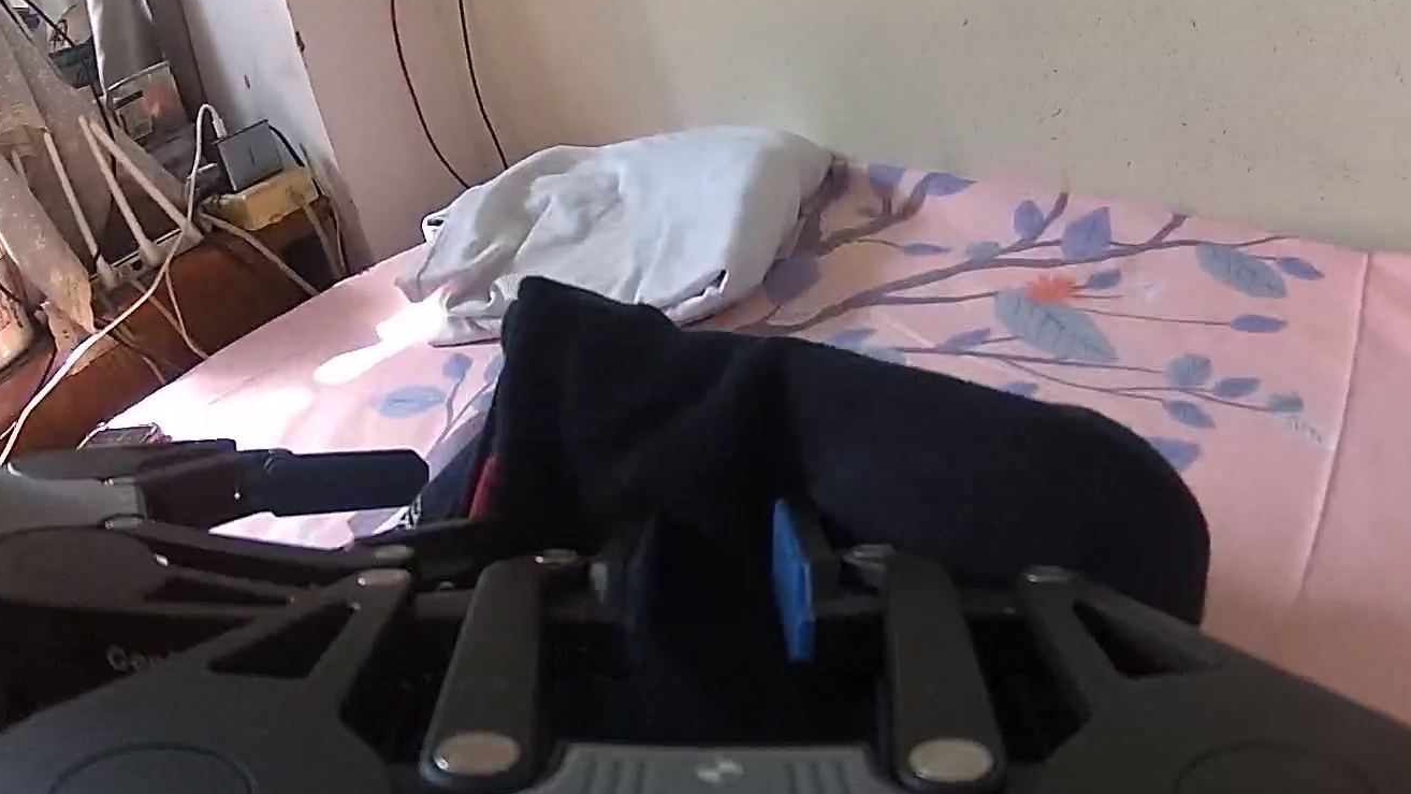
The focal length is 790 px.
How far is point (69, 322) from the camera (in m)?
0.454
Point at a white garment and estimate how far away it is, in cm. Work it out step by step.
Position in the image: (675, 224)
Opposite edges: (421, 258), (798, 213)
Apparent span = √((798 − 421)² + (258 − 213)²) = 380 px
Physical span ≈ 19.4 cm
Depth = focal length × physical span / apparent span = 790 × 19.4 / 380 = 40.3 cm
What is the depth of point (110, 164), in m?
0.502
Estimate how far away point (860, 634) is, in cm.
8.3
